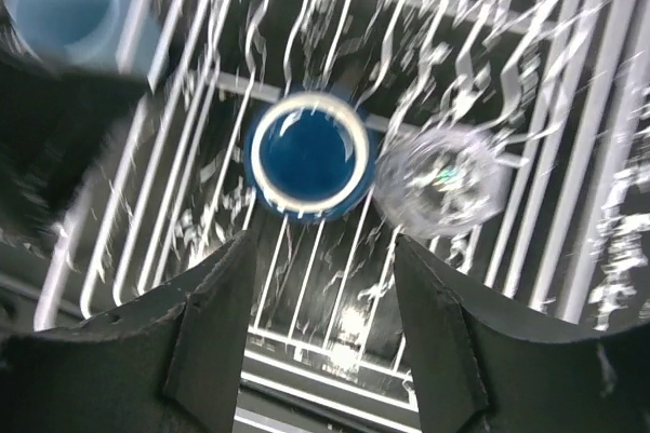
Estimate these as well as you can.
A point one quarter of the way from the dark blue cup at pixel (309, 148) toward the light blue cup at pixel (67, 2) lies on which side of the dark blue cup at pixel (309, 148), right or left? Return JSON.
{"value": "left"}
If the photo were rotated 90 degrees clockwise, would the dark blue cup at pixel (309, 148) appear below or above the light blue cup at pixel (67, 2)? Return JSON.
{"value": "below"}
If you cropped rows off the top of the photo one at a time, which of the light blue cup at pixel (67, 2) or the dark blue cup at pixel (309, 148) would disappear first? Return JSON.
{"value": "the light blue cup"}
